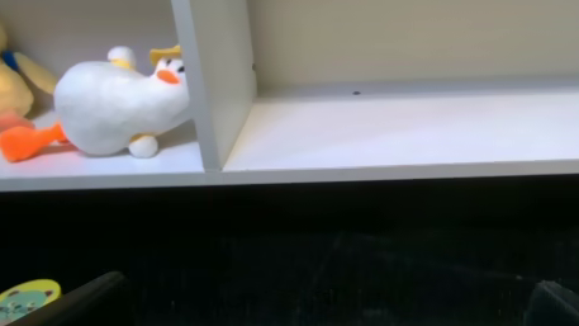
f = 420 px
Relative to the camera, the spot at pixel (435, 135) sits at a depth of 339 mm.
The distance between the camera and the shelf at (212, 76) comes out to 304 mm.
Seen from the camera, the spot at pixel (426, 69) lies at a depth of 453 mm.
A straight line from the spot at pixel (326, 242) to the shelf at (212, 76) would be 172 mm long.
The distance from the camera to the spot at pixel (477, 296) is 297 mm.
